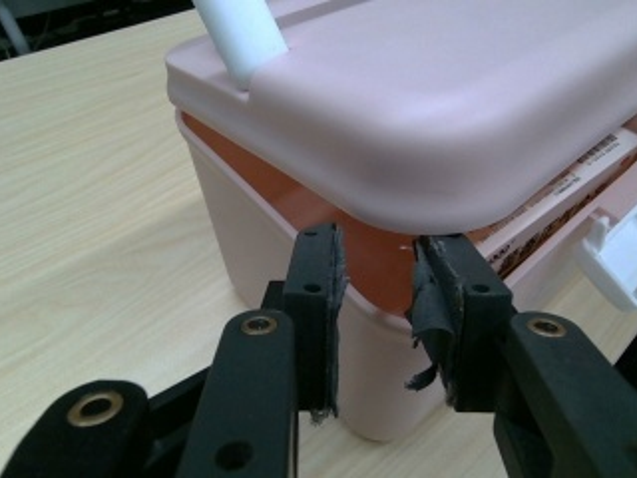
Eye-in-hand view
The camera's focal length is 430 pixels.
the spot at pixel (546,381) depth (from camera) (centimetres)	5.6
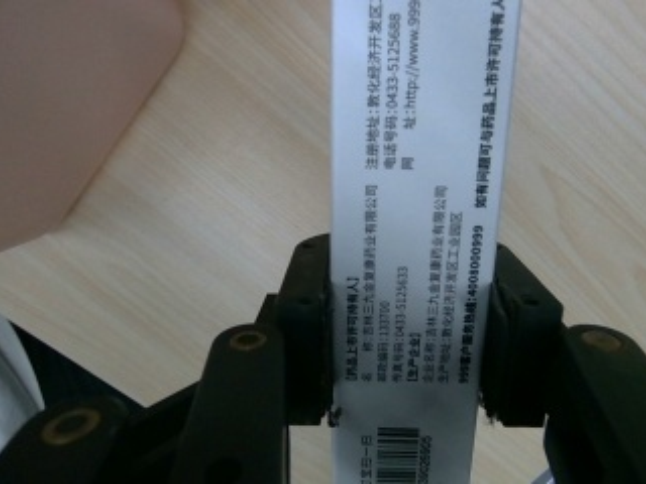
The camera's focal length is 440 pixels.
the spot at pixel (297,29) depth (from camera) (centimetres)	21.8
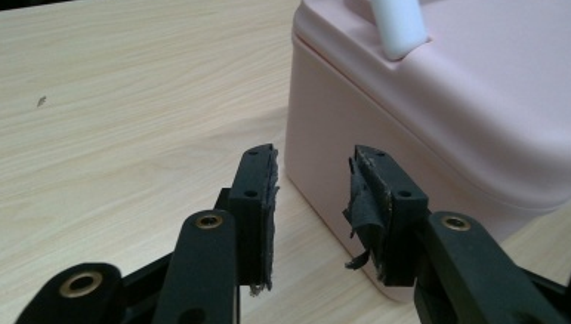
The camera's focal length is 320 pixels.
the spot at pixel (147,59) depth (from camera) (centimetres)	36.9
